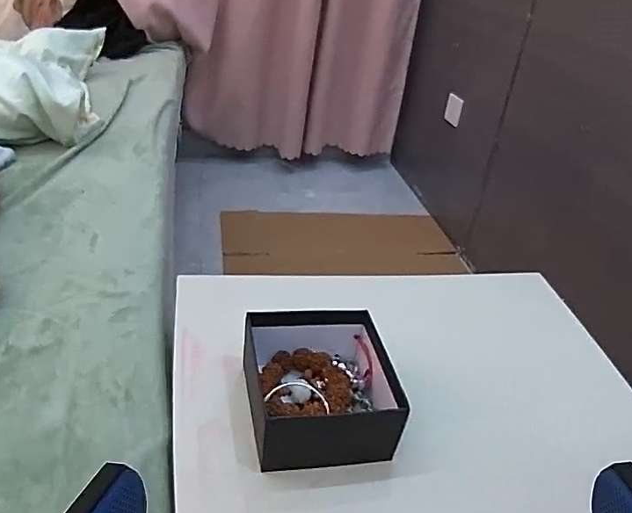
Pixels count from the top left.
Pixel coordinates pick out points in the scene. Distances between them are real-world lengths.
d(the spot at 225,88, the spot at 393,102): 0.60m
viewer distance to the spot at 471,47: 1.48m
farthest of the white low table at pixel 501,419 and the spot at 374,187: the spot at 374,187
